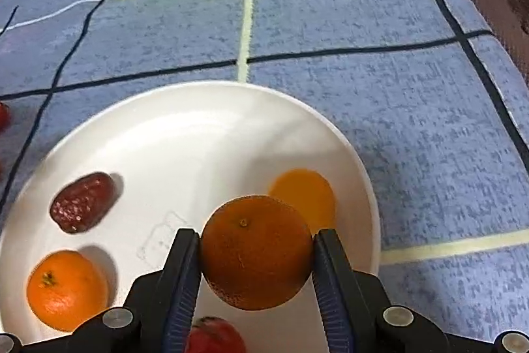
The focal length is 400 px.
Q1. If this photo were printed and then turned round through a full circle, which side would the dark brown fruit near column 83, row 203 be on, right or left?
A1. left

Q2. If I put my fingers on the left side of the orange near column 256, row 245, from the camera's view, are they between the orange near column 256, row 245 and the dark brown fruit near column 83, row 203?
A2. yes

Q3. To slide the blue checked cloth near column 430, row 100 away from the centre of the photo, which side of it should I push, left or right?
A3. left

Q4. Which wording, farther from or closer to, turns 'the orange near column 256, row 245 is ___ the lens than the dark brown fruit near column 83, row 203' into a correct statement?
A4. closer to

Q5. If you stood in front of the camera looking at it, would the white plate near column 181, row 151 be on your left?
A5. no

